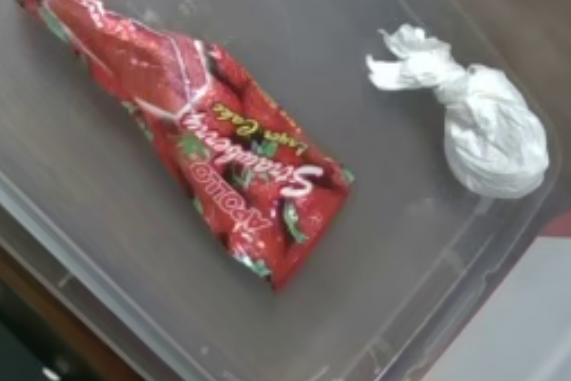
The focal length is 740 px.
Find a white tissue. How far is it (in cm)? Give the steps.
Pixel: (497, 156)
Endpoints: (397, 31), (534, 187)
Size in pixels = √((534 - 397)² + (187 - 31)²) = 208 px
True size ≈ 7.8 cm
Depth = focal length · true size / size in pixels = 740 · 7.8 / 208 = 27.8 cm
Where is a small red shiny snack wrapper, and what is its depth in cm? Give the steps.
Pixel: (267, 185)
Endpoints: (145, 134), (226, 52)
Size in pixels = √((226 - 145)² + (134 - 52)²) = 115 px
True size ≈ 4.1 cm
Depth = focal length · true size / size in pixels = 740 · 4.1 / 115 = 26.4 cm
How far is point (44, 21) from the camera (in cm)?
23.6
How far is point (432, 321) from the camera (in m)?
0.288
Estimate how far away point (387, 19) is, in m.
0.288
